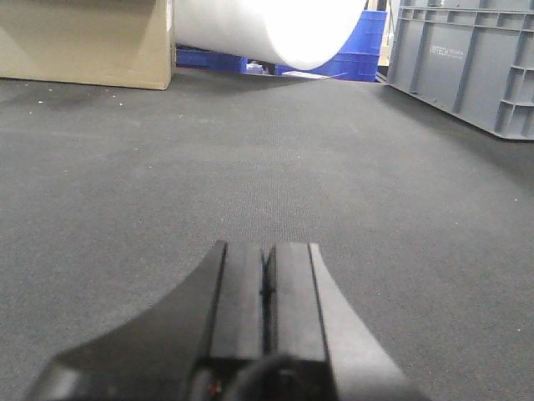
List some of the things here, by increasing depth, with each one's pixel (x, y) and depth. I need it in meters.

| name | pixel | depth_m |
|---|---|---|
| gray plastic crate | [472, 61] | 0.861 |
| cardboard box | [113, 43] | 0.927 |
| white cylindrical roll | [300, 34] | 1.085 |
| blue plastic crate | [185, 58] | 1.278 |
| blue plastic crate | [366, 38] | 1.501 |
| blue plastic crate | [350, 66] | 1.529 |

